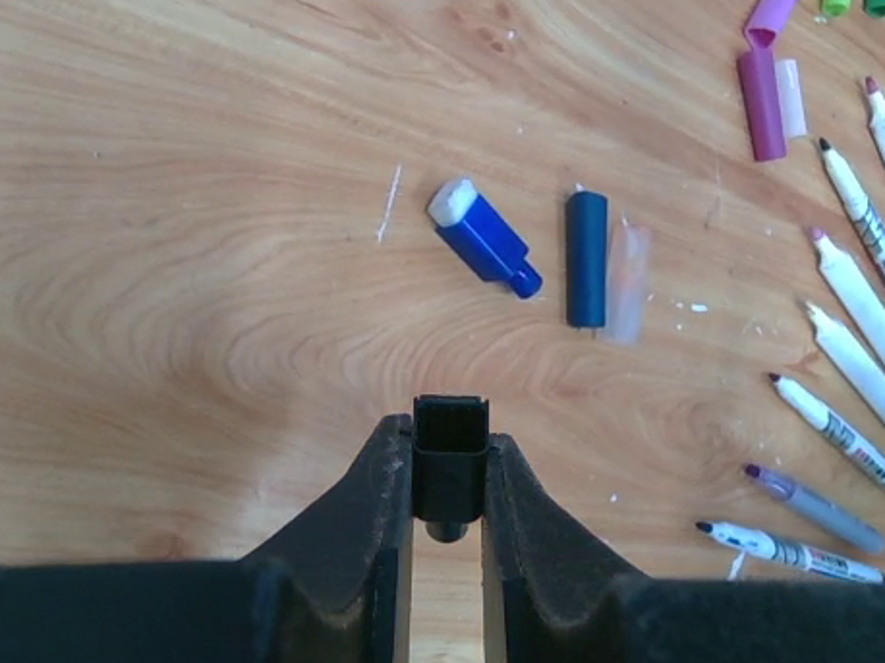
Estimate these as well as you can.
Give the true size of the blue cap at column 474, row 229 along its longest axis. In inches, please. Digits only.

1.6

How far should the jaws open to grab the blue cap at column 474, row 229 (inches)? Digits only.

0.6

Estimate the camera's range to the blue cap at column 474, row 229. In inches, please. Digits only.

8.1

How much distance separates the camera from the white pen at column 835, row 341 (inches)? Digits only.

12.5

